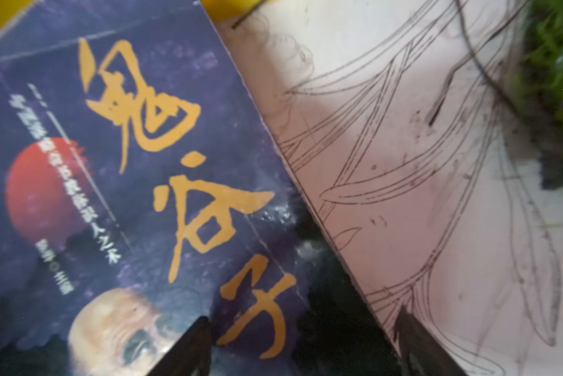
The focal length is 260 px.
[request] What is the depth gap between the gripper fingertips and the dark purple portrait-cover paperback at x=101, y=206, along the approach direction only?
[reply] 2.1 cm
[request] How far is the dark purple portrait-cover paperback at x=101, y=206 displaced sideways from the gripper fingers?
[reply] 7.8 cm left
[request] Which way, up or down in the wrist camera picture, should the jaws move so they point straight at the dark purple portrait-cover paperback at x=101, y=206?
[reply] Up
